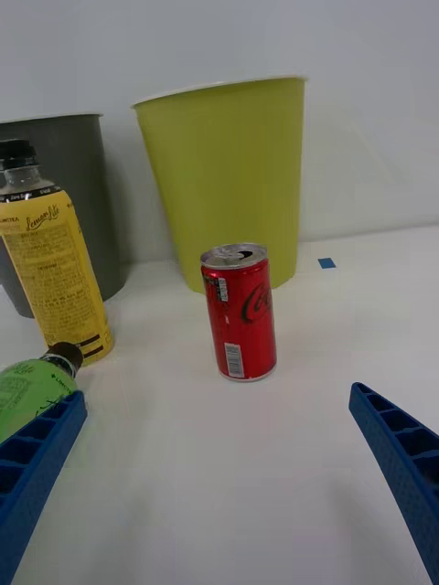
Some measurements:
The surface at x=70, y=535 has a depth from the camera of 201 mm.
The segment joining the red can @ x=240, y=311 and the light green bin @ x=229, y=175 has a length of 174 mm.
In the depth comparison of the red can @ x=240, y=311 and the surface at x=370, y=562, the closer one is the surface at x=370, y=562.
